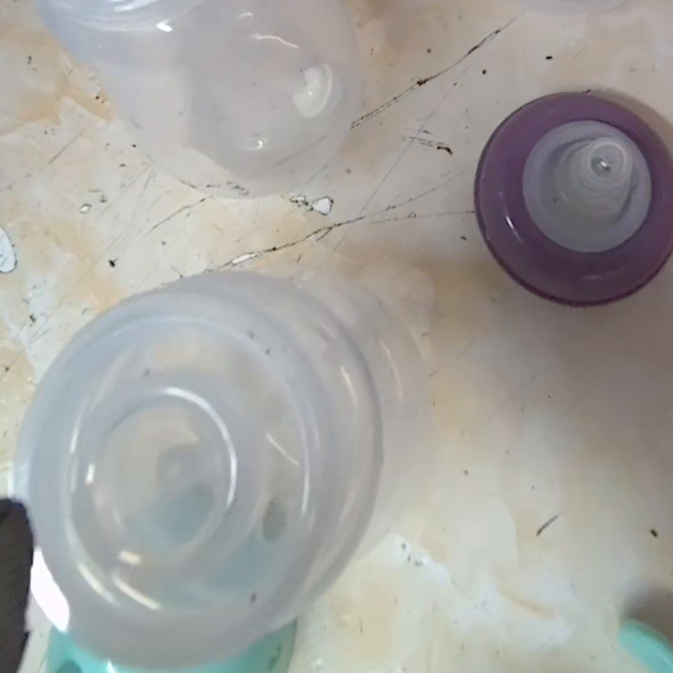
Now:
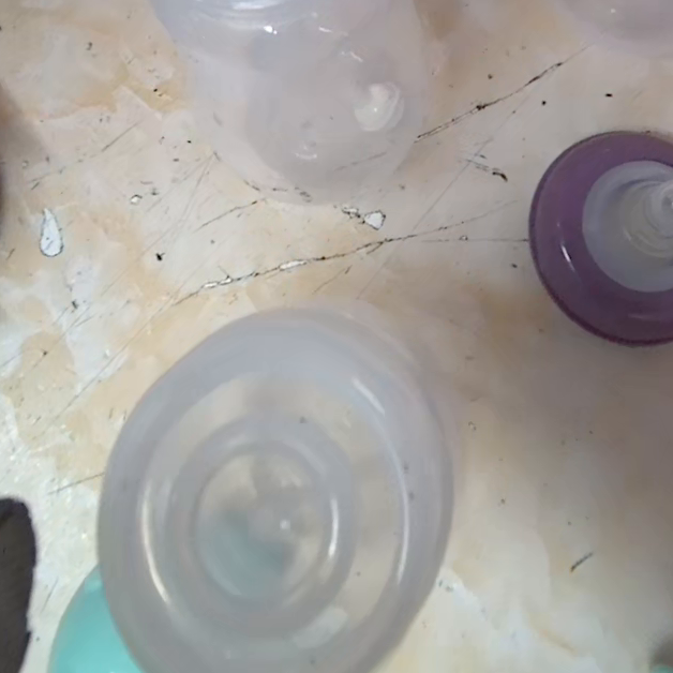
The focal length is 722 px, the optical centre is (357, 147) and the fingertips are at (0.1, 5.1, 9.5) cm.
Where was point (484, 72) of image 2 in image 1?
[423, 47]
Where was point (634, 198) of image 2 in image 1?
[569, 160]
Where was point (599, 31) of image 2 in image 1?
out of view
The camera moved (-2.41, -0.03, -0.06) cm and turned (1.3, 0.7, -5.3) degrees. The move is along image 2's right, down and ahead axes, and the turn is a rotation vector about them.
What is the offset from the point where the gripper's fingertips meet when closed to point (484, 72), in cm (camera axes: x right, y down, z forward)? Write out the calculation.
In image 1: (423, 47)
Lens distortion: small
Corrected for the turn = (423, 47) rotated by (-1.3, -0.7, 5.3) degrees = (422, 70)
Parallax in x = 422 − 484 = -62 px
Pixels from centre = 422 − 357 = 65 px
Depth = (focal length × move right − pixels from centre × move ahead) / parallax = (722 × (-2.41) − 65 × (-0.06)) / (-62) = (-1740.02 − (-3.9)) / (-62) = -1736.12 / (-62) = 28.0 cm
Right of the camera ≈ 5.0 cm
Down from the camera ≈ -2.7 cm
Offset = (right, down, depth) − fingertips = (5.0, -2.7, 28.0) − (0.1, 5.1, 9.5) = (4.9, -7.8, 18.5) cm
Would the fingertips close on that exact spot? no
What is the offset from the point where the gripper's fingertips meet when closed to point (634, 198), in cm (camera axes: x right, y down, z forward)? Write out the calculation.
In image 1: (569, 160)
Lens distortion: small
Corrected for the turn = (569, 160) rotated by (-1.3, -0.7, 5.3) degrees = (557, 195)
Parallax in x = 557 − 634 = -77 px
Pixels from centre = 557 − 357 = 200 px
Depth = (focal length × move right − pixels from centre × move ahead) / parallax = (722 × (-2.41) − 200 × (-0.06)) / (-77) = (-1740.02 − (-12)) / (-77) = -1728.02 / (-77) = 22.4 cm
Right of the camera = (x − centre x) × depth / focal length = (634 − 357) × 22.4 / 722 = 8.6 cm
Down from the camera = (y − centre y) × depth / focal length = (198 − 147) × 22.4 / 722 = 1.6 cm
Offset = (right, down, depth) − fingertips = (8.6, 1.6, 22.4) − (0.1, 5.1, 9.5) = (8.5, -3.5, 12.9) cm
Would the fingertips close on that exact spot? no
